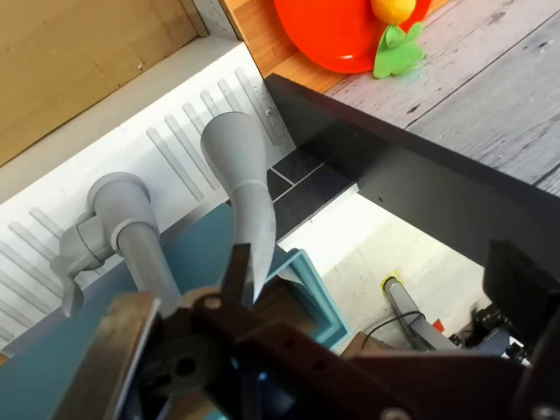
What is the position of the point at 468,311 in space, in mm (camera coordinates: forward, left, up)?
(1595, -716, -387)

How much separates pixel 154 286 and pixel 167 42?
271mm

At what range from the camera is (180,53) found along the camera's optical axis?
1.382 feet

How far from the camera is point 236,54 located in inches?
14.15

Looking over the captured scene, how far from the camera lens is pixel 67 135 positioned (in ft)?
1.288

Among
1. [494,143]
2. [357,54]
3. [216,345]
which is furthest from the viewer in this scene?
[357,54]

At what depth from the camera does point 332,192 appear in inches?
13.77

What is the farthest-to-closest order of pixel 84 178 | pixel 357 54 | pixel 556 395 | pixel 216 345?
pixel 357 54 > pixel 84 178 > pixel 216 345 > pixel 556 395

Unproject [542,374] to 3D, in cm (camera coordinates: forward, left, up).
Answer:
(7.7, -4.8, -3.0)

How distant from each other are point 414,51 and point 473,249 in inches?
8.52

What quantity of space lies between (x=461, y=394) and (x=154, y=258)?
0.230 m

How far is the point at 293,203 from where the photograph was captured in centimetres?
35.9

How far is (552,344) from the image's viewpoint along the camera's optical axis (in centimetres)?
8.5

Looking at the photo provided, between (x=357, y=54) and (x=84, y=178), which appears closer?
(x=84, y=178)

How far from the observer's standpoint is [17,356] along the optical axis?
0.338 m

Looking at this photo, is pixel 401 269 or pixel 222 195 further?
pixel 401 269

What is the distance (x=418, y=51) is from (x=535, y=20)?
0.096 meters

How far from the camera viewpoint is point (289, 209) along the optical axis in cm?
35.8

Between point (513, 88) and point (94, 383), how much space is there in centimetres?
32.4

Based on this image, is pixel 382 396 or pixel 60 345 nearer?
pixel 382 396

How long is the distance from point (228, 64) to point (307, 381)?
32.4 centimetres

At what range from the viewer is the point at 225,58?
358 mm

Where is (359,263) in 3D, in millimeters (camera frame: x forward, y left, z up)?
(1200, -224, -153)
